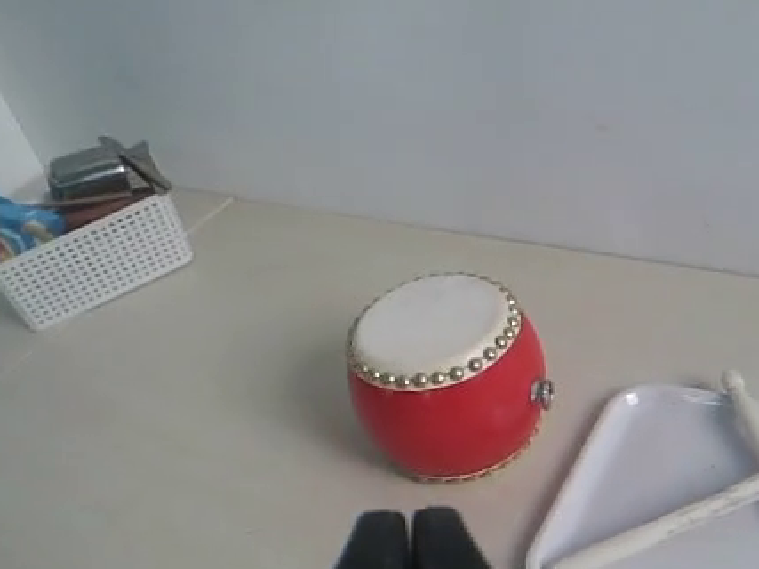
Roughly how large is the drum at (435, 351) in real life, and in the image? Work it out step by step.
Actual size ≈ 15.0 cm
Edges: (402, 284), (494, 468)
Apparent size = √((494 - 402)² + (468 - 284)²) = 206 px
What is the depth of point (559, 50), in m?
0.69
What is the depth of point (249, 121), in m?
1.01
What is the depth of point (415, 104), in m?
0.83
